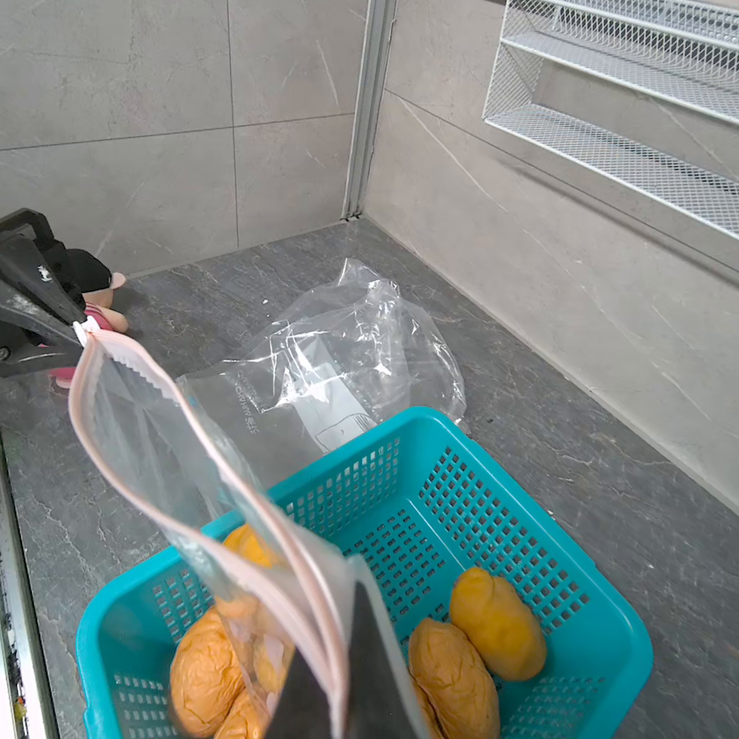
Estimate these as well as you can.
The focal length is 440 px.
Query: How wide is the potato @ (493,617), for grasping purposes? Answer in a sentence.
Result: The span of the potato @ (493,617) from edge to edge is 0.054 metres.
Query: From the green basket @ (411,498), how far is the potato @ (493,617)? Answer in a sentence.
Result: In the real scene, the green basket @ (411,498) and the potato @ (493,617) are separated by 0.146 metres, point to point.
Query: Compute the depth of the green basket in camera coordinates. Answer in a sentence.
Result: The distance from the camera to the green basket comes out to 0.489 metres.
